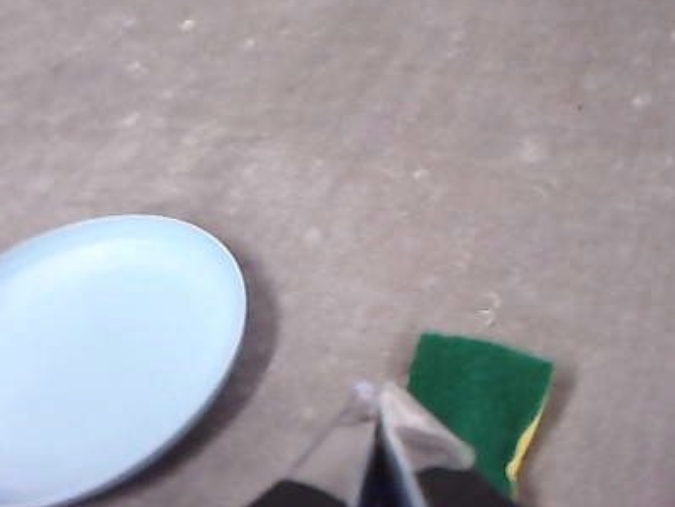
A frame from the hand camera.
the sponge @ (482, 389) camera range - 349 mm.
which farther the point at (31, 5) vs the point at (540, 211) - The point at (31, 5).
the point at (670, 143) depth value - 487 mm.
